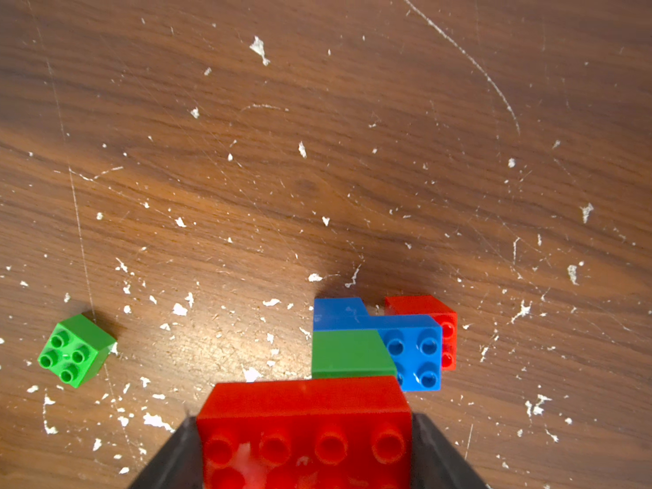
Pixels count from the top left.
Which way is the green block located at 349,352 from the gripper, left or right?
Right
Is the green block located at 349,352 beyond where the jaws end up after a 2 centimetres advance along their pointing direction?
Yes
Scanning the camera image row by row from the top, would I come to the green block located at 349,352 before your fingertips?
Yes
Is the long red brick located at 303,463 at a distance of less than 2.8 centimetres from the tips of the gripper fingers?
Yes
